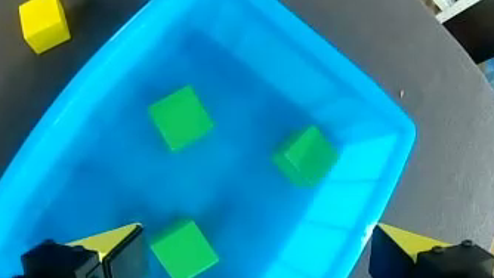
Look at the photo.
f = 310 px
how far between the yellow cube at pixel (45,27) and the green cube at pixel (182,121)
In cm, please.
12.0 centimeters
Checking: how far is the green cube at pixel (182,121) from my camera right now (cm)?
17.3 centimeters
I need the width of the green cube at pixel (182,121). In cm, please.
2.9 centimeters
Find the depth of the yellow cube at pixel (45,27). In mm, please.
162 millimeters
